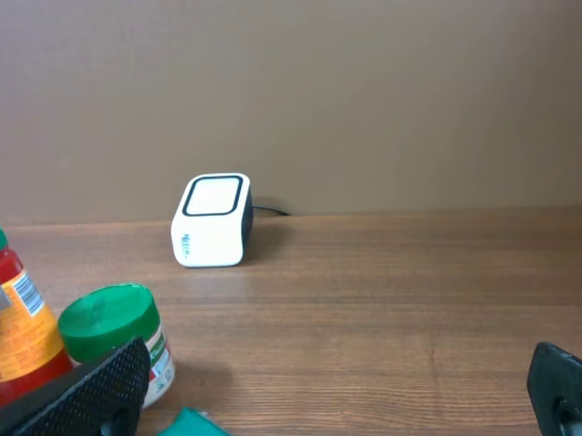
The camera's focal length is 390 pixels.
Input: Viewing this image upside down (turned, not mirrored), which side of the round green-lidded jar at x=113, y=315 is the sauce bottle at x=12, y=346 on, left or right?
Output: right
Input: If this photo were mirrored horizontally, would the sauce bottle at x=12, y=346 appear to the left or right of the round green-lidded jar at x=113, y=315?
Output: right
